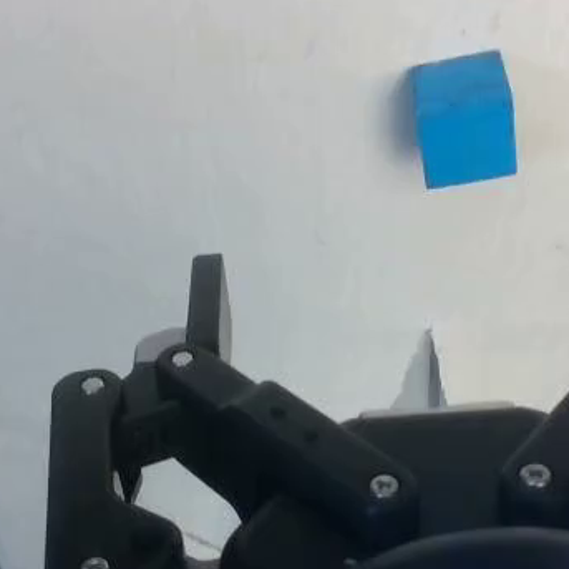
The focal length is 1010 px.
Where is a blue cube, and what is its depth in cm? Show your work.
Pixel: (463, 95)
Endpoints: (455, 58), (475, 179)
Span in pixels = √((475 - 455)² + (179 - 58)²) = 123 px
True span ≈ 6.6 cm
Distance = focal length · true span / span in pixels = 1010 · 6.6 / 123 = 54.2 cm
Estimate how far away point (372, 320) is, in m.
0.691
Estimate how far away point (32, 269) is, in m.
0.666
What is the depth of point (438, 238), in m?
0.641
